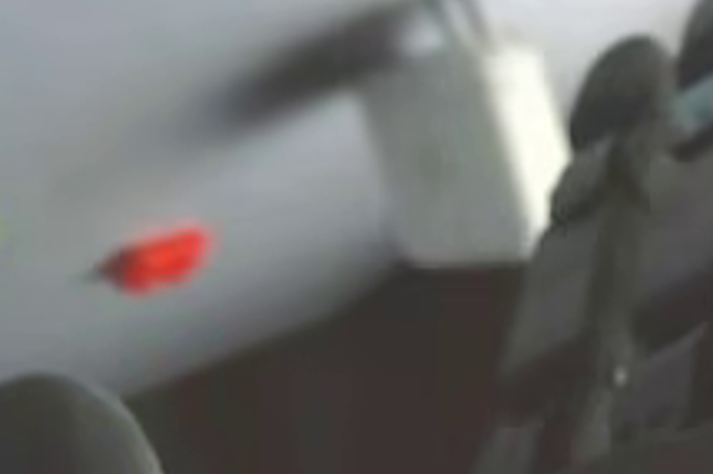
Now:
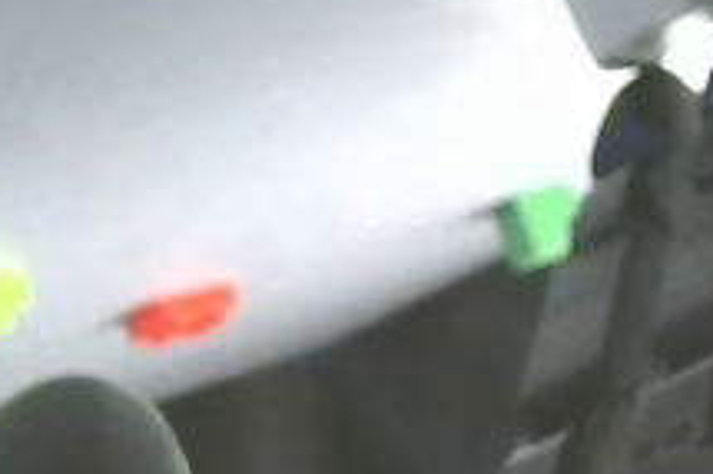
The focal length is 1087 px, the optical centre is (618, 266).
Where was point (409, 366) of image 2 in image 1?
[418, 316]
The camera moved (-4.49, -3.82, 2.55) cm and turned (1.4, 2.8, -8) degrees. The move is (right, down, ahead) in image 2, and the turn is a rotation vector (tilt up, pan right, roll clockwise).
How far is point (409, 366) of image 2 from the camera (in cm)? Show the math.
Match in image 1: (418, 316)
Lens distortion: small
With the camera's turn undone = (418, 316) rotated by (-1.4, -2.8, 8) degrees = (355, 311)
Parallax in y = 311 - 366 = -55 px
Pixels from centre = 311 - 266 = 45 px
Depth = (focal length * move down - pixels from centre * move ahead) / parallax = (1087 * (-3.82) - 45 * 2.55) / (-55) = (-4152.34 - 114.75) / (-55) = -4267.09 / (-55) = 77.6 cm
